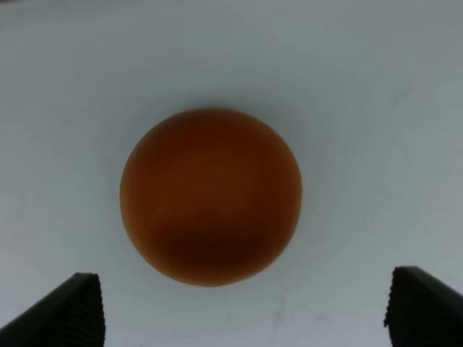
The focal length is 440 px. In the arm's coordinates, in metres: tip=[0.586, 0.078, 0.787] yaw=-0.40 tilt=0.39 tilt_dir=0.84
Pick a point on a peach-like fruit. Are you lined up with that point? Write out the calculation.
Peach-like fruit: at (211, 195)
Where the gripper would land: (225, 246)
Gap right in the picture: about -0.009 m
Gap up in the picture: about 0.024 m
Picture right, in the arm's axes = (cos(yaw), sin(yaw)) = (cos(-0.40), sin(-0.40)) = (0.921, -0.389)
Picture up, in the arm's axes = (-sin(yaw), cos(yaw)) = (0.389, 0.921)
Move = gap right * picture right + gap up * picture up = -0.009 * (0.921, -0.389) + 0.024 * (0.389, 0.921) = (0.001, 0.026) m
Target = tip + move = (0.586, 0.078) + (0.001, 0.026) = (0.587, 0.104) m
Distance to move = sqrt(0.001^2 + 0.026^2) = 0.026 m
Lined up (within 0.02 m)? 0.026 >= 0.02, so no
